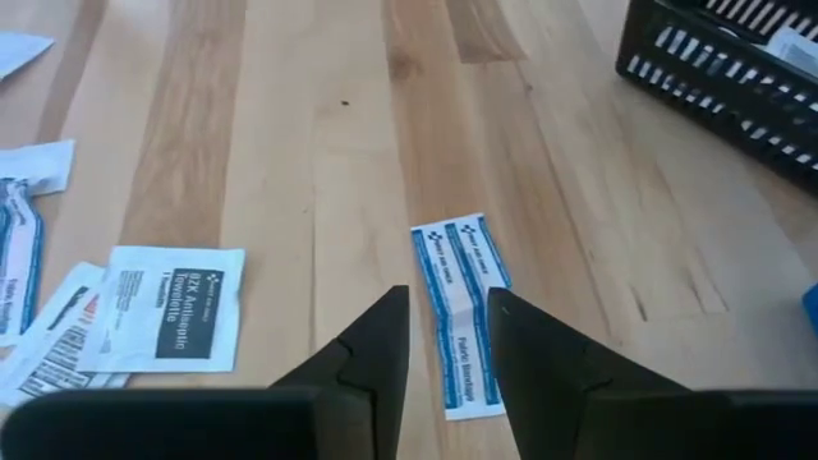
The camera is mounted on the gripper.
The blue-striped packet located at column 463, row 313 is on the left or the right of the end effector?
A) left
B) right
B
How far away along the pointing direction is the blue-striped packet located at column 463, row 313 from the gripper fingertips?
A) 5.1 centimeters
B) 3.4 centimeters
A
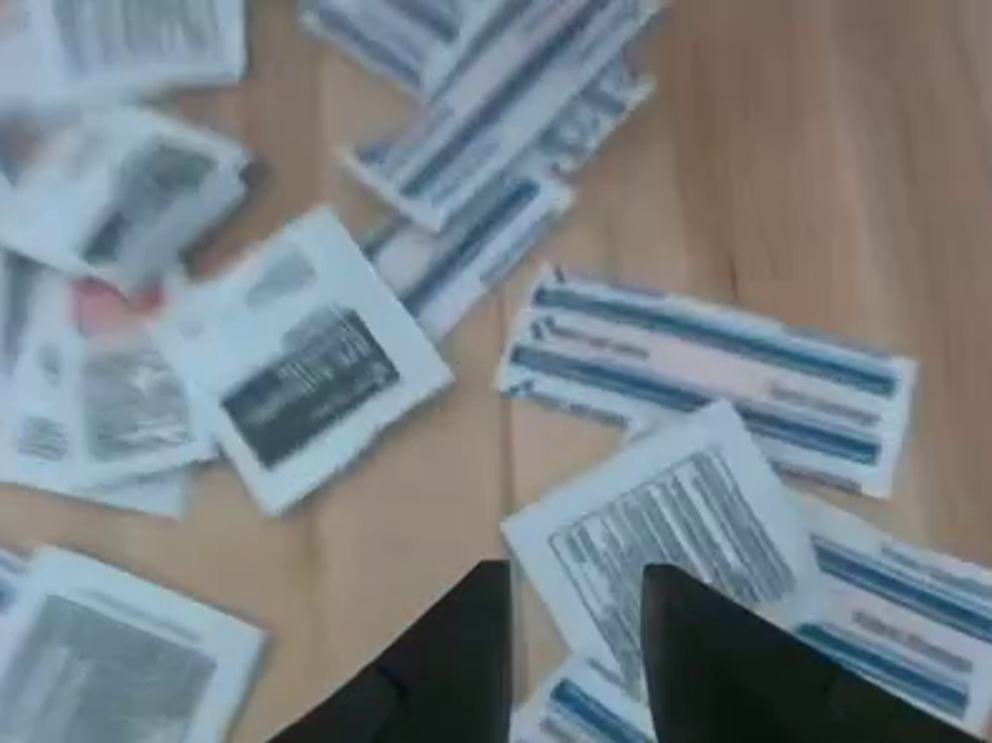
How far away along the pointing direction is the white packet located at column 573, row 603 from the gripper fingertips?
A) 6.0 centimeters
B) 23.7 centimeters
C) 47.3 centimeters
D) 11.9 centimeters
A
